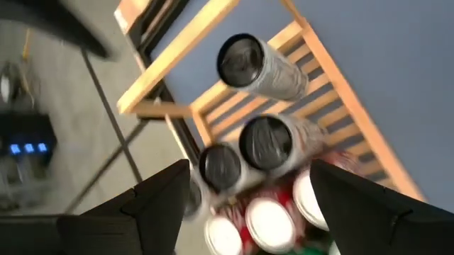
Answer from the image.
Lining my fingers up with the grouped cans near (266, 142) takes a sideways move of 2.4 centimeters to the right.
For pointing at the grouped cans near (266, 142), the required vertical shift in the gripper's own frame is down.
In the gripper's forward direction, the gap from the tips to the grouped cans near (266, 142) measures 9.8 centimeters.
